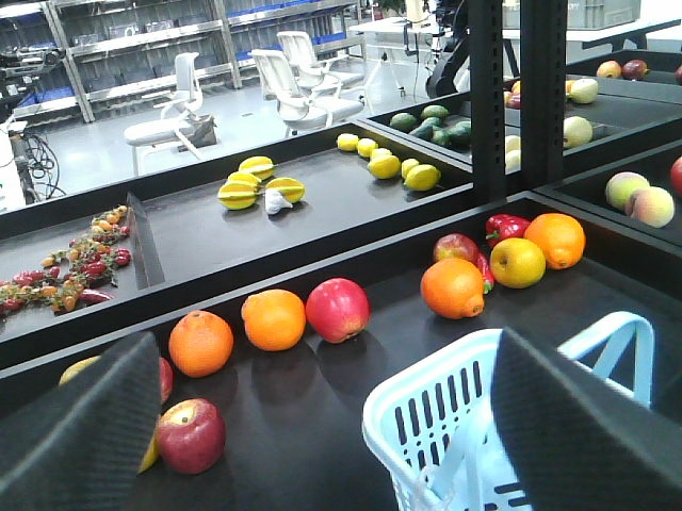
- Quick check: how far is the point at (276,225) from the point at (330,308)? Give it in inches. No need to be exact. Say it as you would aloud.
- twenty inches
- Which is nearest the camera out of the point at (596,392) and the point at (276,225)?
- the point at (596,392)
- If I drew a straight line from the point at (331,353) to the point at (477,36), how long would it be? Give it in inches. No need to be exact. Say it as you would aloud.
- twenty-three inches
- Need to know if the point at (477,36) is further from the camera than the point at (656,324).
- yes
